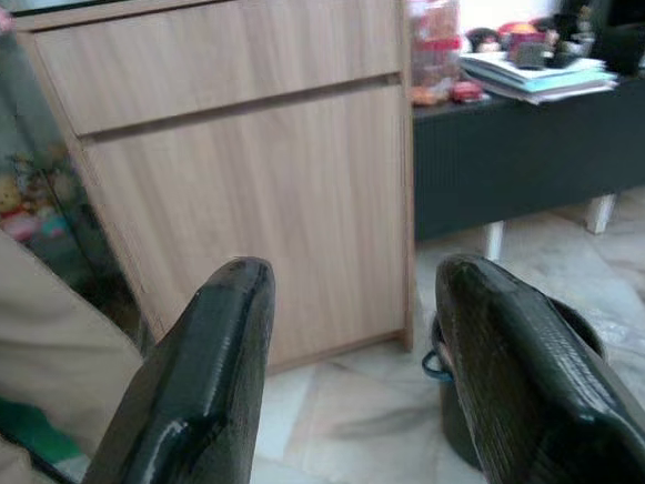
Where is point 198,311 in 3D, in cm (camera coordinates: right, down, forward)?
(-2.0, 1.1, 7.2)

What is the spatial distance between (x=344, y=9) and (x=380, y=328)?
682 millimetres

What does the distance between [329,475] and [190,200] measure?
59.1 cm

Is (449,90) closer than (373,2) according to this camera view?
No

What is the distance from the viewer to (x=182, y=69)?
26.25 inches

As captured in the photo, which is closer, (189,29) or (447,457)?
(189,29)

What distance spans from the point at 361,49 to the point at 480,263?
2.304 ft

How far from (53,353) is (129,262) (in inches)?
11.37

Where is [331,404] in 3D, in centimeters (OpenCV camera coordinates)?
(1.9, 36.4, 101.6)

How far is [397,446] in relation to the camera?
919 mm

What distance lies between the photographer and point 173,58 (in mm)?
655

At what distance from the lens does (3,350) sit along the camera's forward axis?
1.634 feet

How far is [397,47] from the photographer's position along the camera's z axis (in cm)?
73.6

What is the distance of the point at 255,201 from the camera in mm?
815

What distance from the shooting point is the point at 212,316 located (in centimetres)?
7.1

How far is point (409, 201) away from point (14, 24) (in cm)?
68.1

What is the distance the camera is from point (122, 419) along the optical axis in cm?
6.0

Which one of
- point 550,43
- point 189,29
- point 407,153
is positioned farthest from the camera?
point 550,43

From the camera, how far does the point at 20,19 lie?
0.584 metres

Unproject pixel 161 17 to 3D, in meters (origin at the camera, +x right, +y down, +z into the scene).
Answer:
(-0.225, -0.314, 0.625)

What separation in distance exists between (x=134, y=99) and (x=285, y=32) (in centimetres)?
24.7

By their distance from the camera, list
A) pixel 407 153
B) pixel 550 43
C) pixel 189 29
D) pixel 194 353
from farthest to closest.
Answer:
pixel 550 43
pixel 407 153
pixel 189 29
pixel 194 353

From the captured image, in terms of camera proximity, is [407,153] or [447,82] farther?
[447,82]
